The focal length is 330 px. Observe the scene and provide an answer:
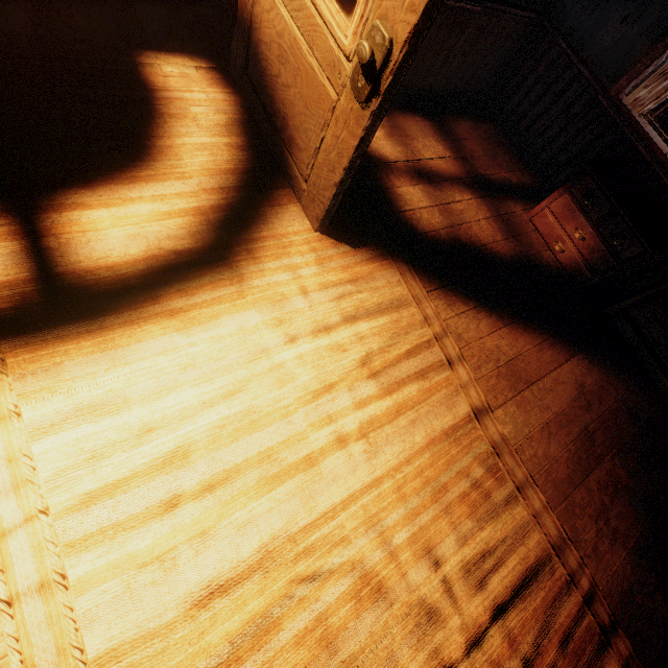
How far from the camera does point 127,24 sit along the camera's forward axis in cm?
249

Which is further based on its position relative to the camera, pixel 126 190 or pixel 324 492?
pixel 126 190

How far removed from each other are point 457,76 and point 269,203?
9.64ft

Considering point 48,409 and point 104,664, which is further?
point 48,409

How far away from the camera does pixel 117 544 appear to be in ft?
4.48

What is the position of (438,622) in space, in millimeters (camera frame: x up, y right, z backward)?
(-1465, 532, -1695)

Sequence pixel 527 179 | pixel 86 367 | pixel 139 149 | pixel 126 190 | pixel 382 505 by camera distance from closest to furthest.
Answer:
pixel 86 367 → pixel 382 505 → pixel 126 190 → pixel 139 149 → pixel 527 179

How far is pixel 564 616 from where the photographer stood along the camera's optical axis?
1955 mm

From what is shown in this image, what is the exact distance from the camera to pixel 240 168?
234 centimetres

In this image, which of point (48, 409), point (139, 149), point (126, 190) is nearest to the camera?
point (48, 409)

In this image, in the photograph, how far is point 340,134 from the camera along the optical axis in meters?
1.80

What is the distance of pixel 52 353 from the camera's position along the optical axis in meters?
1.54

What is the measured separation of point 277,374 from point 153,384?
610 mm

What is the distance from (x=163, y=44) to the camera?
2.54 meters

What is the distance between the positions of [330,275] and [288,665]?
2.00 m

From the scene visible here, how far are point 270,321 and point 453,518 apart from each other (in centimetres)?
156

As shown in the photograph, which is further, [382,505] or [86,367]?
[382,505]

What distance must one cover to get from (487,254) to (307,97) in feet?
6.55

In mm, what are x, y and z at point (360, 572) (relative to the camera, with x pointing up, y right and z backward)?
(-1178, 132, -1650)

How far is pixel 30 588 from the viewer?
125cm

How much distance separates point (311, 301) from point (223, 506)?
48.1 inches

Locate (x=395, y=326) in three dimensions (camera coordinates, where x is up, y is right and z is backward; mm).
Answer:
(54, 419, -2291)

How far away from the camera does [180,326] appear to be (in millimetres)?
1781
